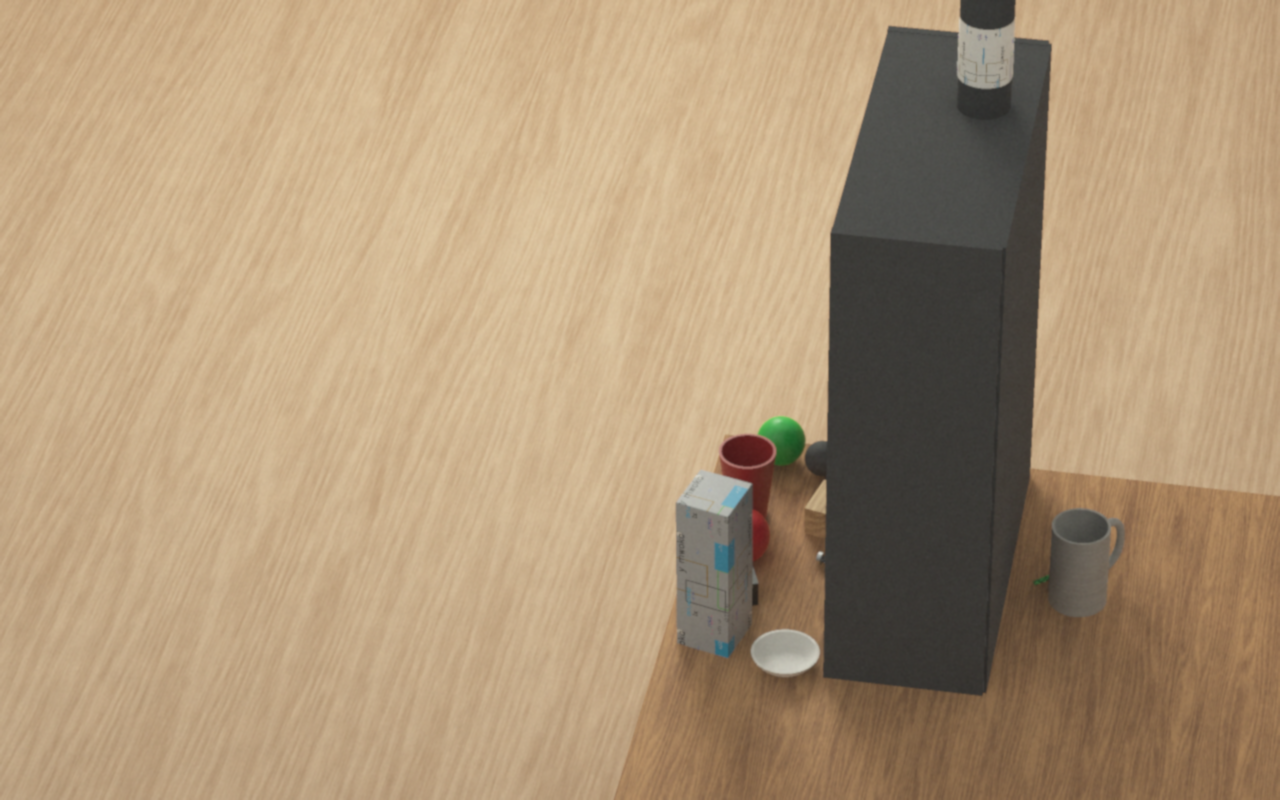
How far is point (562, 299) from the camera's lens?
22.132 feet

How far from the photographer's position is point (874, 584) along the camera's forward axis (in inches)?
196.08

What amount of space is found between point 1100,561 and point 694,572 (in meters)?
0.468

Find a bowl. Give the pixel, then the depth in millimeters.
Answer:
(785, 652), 5106 millimeters

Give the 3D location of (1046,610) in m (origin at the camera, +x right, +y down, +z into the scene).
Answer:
(0.468, 0.242, 5.166)

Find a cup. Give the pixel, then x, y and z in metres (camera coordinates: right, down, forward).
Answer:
(750, 465), at (0.131, 0.077, 5.307)

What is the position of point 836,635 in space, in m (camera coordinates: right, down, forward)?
(0.221, 0.264, 5.035)

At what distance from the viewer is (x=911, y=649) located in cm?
502.6

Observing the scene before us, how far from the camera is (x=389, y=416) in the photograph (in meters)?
6.517

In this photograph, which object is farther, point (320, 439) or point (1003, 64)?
point (320, 439)

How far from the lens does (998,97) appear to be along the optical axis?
486.6 centimetres

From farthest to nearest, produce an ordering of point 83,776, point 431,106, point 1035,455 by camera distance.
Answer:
point 431,106
point 1035,455
point 83,776

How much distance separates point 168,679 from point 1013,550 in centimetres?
136.6

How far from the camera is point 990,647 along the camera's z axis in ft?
16.538

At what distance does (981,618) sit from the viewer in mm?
4980

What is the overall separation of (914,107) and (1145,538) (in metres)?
0.675

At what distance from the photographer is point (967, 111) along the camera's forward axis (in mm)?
4881

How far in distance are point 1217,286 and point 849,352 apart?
2062 millimetres

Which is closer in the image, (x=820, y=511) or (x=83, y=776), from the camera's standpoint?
(x=820, y=511)
